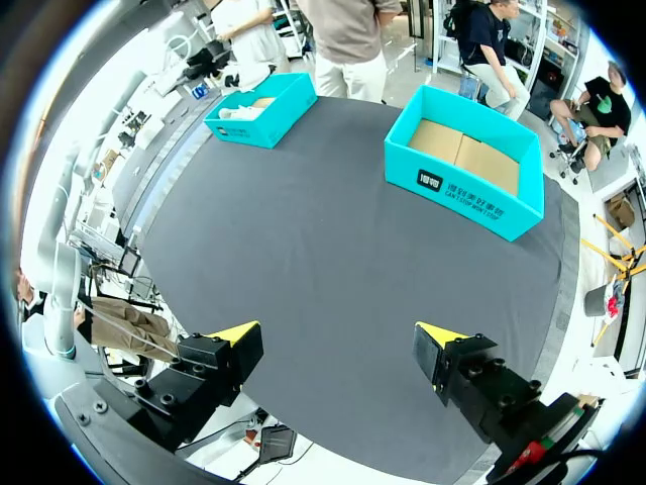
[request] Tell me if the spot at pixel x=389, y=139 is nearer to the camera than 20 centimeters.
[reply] Nope
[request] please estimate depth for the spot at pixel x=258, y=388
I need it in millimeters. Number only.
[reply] 415
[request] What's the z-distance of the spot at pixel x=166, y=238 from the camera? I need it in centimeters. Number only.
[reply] 64.4
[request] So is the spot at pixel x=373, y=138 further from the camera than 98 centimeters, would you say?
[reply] Nope
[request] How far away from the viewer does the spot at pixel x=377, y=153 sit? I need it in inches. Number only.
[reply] 21.5
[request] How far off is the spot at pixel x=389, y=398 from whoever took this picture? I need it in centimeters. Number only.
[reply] 36.0
